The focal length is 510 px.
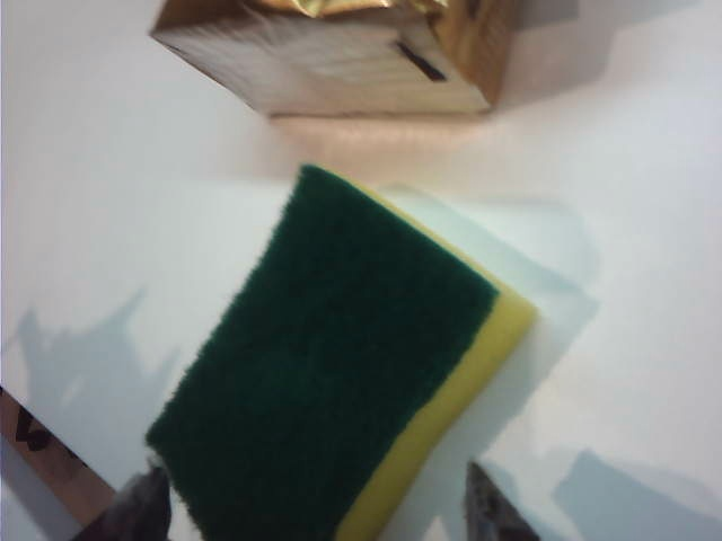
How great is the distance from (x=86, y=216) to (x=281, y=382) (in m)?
0.20

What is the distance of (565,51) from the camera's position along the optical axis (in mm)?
134

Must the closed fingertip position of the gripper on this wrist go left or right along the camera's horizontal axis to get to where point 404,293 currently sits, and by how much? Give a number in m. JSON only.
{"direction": "right", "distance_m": 0.017}

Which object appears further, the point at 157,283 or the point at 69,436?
the point at 69,436

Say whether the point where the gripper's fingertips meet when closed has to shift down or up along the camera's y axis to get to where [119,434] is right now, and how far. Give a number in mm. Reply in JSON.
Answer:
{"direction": "down", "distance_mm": 35}

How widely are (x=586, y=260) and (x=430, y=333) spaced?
0.04 m

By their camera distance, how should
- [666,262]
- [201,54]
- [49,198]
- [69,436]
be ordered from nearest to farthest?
[666,262] → [201,54] → [69,436] → [49,198]

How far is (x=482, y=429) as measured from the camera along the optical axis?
0.423 ft

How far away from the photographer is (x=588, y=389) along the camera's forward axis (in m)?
0.12

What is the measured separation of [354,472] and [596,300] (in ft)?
0.22

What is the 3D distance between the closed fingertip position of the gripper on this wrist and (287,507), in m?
0.04

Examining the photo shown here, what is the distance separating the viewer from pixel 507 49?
0.458ft

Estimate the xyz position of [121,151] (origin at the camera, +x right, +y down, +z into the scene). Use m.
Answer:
(-0.128, -0.061, 0.269)

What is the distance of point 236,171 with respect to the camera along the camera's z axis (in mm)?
208

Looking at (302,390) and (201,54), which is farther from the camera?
(201,54)

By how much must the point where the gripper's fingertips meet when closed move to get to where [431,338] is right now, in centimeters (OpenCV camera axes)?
(2.3, -2.2, 1.6)

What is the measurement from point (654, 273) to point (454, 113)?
68mm

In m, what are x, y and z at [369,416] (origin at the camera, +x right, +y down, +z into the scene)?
(0.000, 0.034, 0.118)

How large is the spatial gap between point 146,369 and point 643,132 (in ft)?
0.66

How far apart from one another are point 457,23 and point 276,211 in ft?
0.32

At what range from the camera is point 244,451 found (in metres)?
0.14

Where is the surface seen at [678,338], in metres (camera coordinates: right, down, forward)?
(0.065, 0.015, 0.108)

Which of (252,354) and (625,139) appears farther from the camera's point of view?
(252,354)

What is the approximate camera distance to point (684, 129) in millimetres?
115

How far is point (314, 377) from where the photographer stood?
0.13 m

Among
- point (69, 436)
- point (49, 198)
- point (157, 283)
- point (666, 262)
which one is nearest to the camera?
point (666, 262)

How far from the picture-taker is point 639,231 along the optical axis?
0.381 ft
